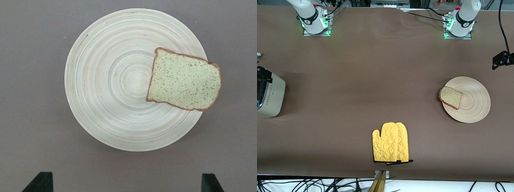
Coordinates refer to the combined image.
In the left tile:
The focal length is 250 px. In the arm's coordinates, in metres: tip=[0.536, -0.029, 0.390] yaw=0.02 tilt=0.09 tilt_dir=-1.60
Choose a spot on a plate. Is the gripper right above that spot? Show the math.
Plate: pixel (110, 81)
Where the gripper would land: (140, 79)
Error right in the image: about -0.063 m
Error up in the image: about -0.002 m
Image right, in the arm's axes = (cos(yaw), sin(yaw)) = (cos(0.02), sin(0.02)) = (1.000, 0.020)
Image up, in the arm's axes = (-sin(yaw), cos(yaw)) = (-0.020, 1.000)
Move = error right * image right + error up * image up = -0.063 * (1.000, 0.020) + (-0.002) * (-0.020, 1.000) = (-0.063, -0.003) m
New position = tip + move = (0.536, -0.029) + (-0.063, -0.003) = (0.473, -0.032) m
Length of the move = sqrt((-0.063)^2 + (-0.003)^2) = 0.063 m
Lined up (within 0.02 m)? 0.063 >= 0.02, so no
